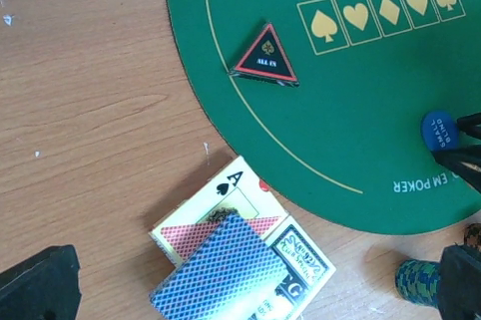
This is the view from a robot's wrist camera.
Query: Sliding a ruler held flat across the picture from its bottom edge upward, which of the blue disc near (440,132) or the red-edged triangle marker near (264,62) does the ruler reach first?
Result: the blue disc
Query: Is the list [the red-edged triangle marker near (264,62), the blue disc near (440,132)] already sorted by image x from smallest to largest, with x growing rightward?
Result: yes
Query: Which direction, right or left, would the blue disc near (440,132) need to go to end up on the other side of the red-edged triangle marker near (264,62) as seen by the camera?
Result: left
